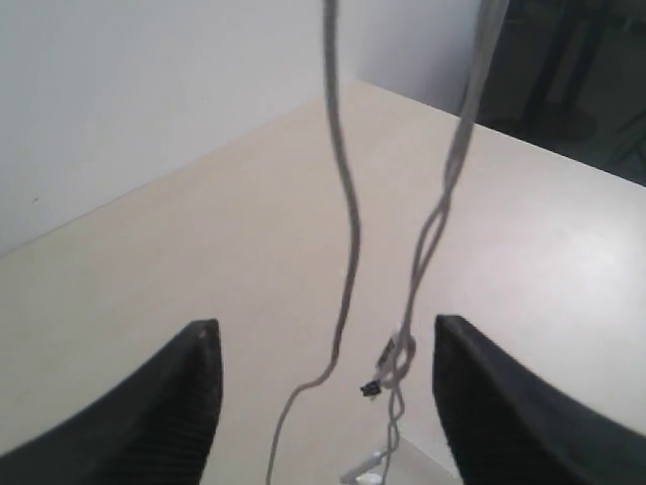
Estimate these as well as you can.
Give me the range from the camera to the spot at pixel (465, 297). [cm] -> Roughly 48.2 cm.
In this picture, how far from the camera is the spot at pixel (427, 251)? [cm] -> It's about 51.5 cm away.
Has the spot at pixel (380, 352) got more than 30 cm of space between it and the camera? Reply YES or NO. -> YES.
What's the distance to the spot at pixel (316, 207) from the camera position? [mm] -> Roughly 573 mm.
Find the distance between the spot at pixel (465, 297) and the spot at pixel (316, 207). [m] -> Roughly 0.194 m in a straight line.
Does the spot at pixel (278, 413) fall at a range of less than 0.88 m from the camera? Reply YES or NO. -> YES.
